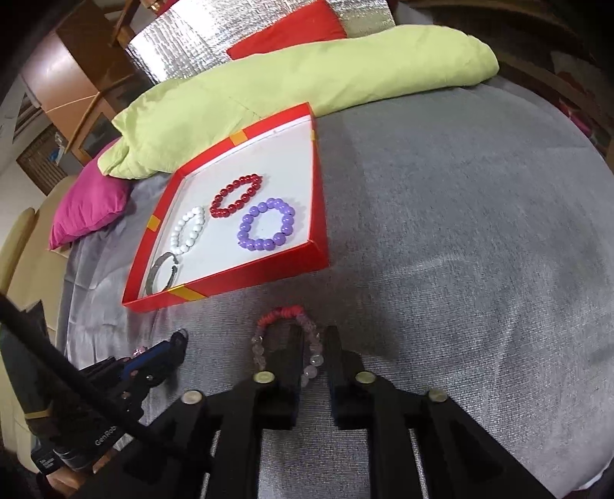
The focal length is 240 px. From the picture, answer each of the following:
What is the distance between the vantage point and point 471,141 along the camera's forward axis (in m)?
0.17

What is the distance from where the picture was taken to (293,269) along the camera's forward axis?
0.16 metres

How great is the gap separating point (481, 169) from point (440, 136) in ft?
0.21

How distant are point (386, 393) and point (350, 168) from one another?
0.643 ft

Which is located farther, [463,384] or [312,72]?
[312,72]

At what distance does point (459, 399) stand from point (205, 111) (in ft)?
1.57

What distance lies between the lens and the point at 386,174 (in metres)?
0.19

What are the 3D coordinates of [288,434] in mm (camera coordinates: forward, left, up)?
(118, 14, -99)

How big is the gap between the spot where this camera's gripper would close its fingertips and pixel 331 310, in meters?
0.02

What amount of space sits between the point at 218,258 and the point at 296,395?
6.60 inches

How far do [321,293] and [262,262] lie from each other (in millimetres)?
43

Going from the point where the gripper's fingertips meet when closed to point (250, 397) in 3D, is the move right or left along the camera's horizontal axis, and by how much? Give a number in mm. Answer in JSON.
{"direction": "left", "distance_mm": 21}

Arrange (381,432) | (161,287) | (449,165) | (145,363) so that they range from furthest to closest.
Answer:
(161,287), (449,165), (145,363), (381,432)

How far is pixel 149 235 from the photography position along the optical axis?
0.940 ft

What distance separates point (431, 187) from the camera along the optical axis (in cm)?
16.4

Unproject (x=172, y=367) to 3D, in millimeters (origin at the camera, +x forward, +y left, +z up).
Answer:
(165, 119, -83)

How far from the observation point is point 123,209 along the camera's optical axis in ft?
1.47

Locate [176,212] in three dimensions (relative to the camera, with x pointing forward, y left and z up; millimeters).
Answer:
(316, 209, 91)

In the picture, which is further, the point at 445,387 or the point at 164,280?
the point at 164,280

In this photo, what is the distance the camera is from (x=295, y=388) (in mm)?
76

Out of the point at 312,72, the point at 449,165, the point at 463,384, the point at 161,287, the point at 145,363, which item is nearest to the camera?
the point at 463,384

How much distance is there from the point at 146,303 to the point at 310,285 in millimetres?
190

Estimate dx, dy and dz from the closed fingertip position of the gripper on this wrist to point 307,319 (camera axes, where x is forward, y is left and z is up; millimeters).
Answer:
(18, 4, 6)

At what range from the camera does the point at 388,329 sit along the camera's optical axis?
12.7 cm

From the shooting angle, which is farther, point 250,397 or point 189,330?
point 189,330

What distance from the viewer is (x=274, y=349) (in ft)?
0.48

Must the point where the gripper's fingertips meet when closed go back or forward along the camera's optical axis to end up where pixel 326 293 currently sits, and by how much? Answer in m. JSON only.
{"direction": "forward", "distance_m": 0.024}
